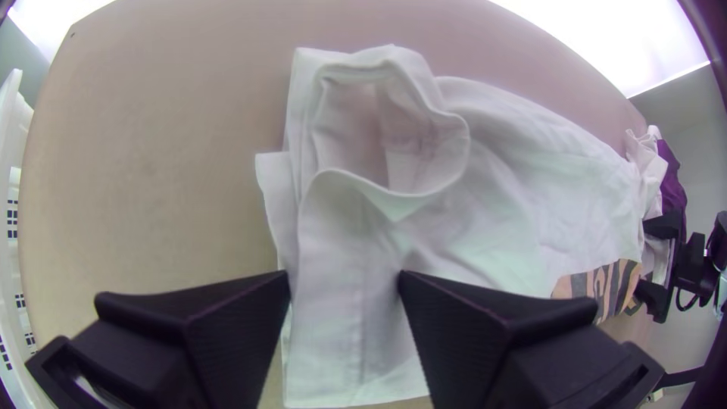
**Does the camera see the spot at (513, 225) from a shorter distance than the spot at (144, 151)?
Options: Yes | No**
No

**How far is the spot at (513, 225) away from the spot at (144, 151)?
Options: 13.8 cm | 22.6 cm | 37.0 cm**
22.6 cm

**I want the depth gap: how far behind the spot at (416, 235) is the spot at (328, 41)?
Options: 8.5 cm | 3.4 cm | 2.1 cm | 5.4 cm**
2.1 cm

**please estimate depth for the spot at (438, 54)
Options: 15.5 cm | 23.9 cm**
15.5 cm

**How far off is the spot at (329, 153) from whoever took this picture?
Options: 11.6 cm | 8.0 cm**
11.6 cm

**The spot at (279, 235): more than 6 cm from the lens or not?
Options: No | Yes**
Yes

